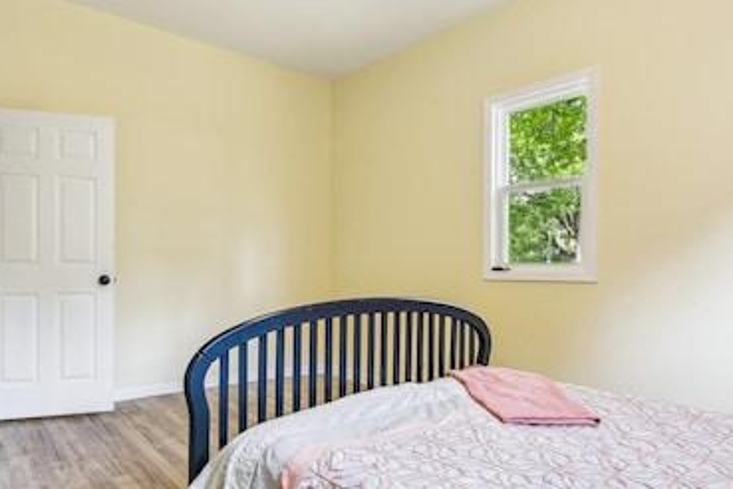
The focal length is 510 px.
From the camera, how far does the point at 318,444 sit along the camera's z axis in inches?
49.0

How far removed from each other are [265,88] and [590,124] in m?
2.60

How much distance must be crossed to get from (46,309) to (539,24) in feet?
11.5

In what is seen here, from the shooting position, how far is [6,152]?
2989 millimetres

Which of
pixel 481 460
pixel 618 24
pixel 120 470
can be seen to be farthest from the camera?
pixel 618 24

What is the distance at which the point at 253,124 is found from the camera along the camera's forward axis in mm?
4237

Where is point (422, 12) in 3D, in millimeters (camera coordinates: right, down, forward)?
(346, -1524, 3487)

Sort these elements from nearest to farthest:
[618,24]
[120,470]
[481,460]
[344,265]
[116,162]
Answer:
1. [481,460]
2. [120,470]
3. [618,24]
4. [116,162]
5. [344,265]

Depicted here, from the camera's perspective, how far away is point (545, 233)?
3.19 m

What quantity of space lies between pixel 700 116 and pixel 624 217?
56 cm

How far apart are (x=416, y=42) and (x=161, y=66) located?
190 centimetres

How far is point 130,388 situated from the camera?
350 cm

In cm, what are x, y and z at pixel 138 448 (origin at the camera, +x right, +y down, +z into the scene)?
(-124, 110, 261)

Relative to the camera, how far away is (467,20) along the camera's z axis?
3572 millimetres

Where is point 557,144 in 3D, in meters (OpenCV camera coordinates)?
(1.11, -0.59, 3.16)

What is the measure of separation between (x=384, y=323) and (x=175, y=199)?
7.65 ft

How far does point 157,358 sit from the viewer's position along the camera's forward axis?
3.67 m

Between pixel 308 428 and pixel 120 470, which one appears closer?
pixel 308 428

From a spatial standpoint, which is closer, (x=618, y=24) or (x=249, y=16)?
(x=618, y=24)

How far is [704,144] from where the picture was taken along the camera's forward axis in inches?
100

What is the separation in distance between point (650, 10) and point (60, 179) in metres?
3.50

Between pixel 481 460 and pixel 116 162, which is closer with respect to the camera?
pixel 481 460

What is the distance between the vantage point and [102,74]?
3458 mm
